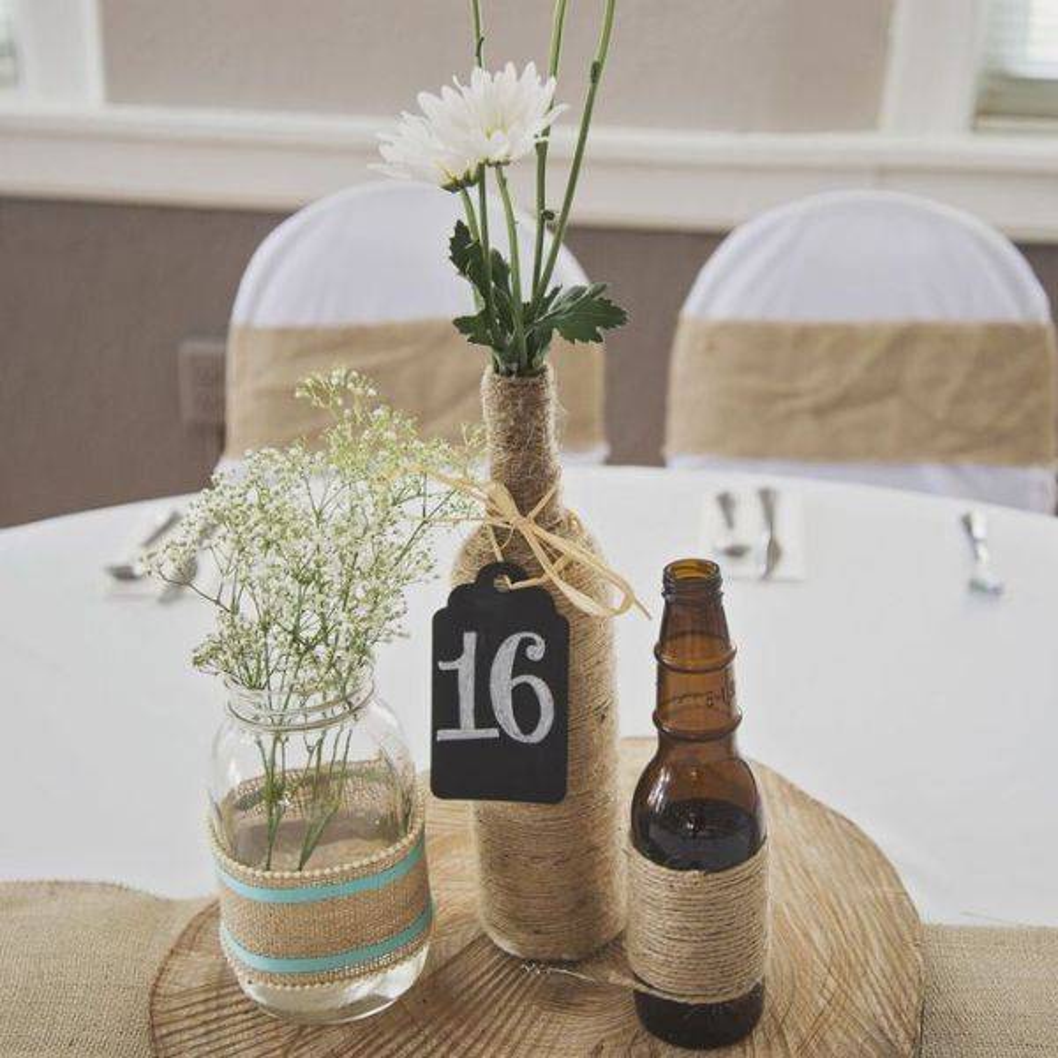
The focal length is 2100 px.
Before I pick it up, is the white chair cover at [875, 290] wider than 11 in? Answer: Yes
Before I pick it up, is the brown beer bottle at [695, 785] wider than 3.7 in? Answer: No
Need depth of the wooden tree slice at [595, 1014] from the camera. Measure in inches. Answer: Somewhere near 41.7 in.
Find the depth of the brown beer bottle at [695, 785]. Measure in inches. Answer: About 40.1 in from the camera.
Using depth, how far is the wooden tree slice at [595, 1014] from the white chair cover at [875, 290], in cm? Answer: They're about 105.4 cm apart.
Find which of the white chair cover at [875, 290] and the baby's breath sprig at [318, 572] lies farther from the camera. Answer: It would be the white chair cover.
